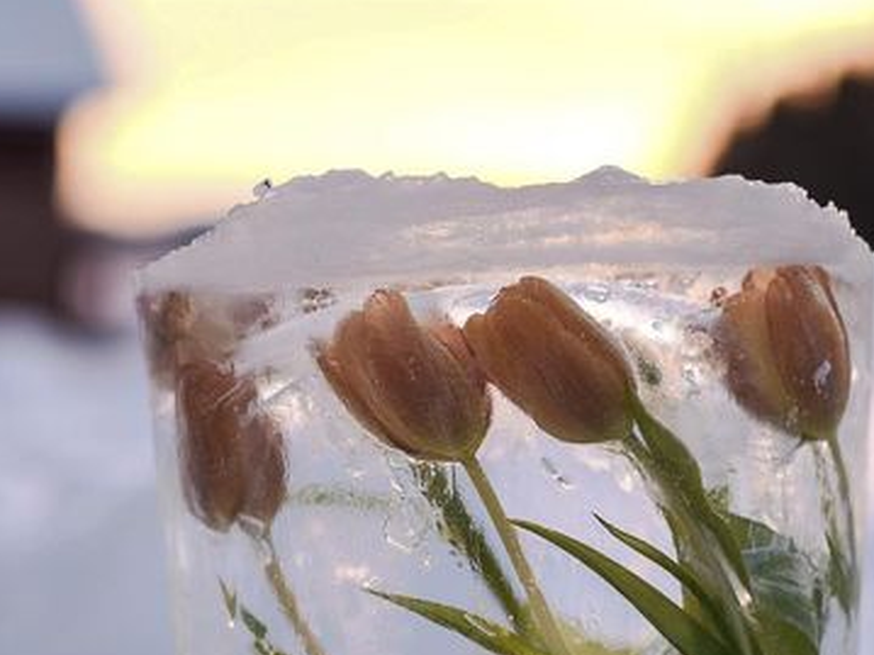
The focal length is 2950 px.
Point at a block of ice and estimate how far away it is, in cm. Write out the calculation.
Location: (507, 227)
Edges: (142, 278), (850, 227)
Size in pixels = √((850 − 142)² + (278 − 227)²) = 710 px
True size ≈ 22.0 cm
Distance = focal length × true size / size in pixels = 2950 × 22.0 / 710 = 91.4 cm
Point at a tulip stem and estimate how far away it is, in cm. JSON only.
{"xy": [541, 607], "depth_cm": 91.3}
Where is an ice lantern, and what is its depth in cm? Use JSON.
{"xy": [519, 544], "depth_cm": 91.3}
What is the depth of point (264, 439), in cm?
93.5
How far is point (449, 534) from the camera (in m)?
0.92
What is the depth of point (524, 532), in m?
0.91
